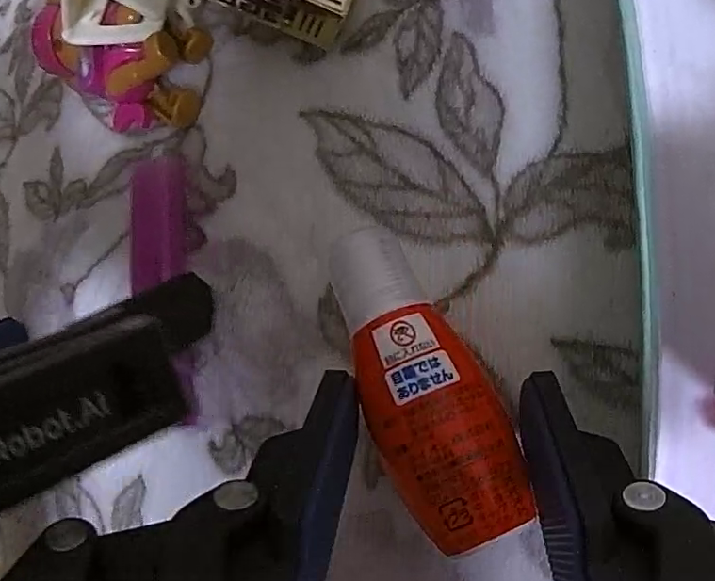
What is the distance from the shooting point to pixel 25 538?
0.20 m

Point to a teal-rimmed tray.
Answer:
(633, 10)

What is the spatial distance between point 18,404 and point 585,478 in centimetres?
9.3

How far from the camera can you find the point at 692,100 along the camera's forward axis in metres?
0.11

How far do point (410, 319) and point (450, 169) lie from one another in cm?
4.2

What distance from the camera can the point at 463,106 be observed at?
0.14 meters

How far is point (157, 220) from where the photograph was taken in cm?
16.2

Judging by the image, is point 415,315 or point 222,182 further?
point 222,182

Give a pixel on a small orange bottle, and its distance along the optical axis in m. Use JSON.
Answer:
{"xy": [443, 419], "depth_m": 0.108}

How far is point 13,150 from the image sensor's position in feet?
0.72

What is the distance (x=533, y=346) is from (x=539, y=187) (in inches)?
1.44

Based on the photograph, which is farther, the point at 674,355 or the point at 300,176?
the point at 300,176

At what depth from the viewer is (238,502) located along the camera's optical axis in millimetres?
82

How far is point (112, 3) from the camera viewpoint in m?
0.16

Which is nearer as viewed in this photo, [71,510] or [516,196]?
[516,196]

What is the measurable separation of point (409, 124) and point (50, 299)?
0.15 metres

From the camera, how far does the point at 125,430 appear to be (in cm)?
10.2

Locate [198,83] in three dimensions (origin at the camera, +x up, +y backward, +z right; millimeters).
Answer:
(66, -175, -53)

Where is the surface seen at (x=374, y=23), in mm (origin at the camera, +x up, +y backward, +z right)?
(75, -151, 3)
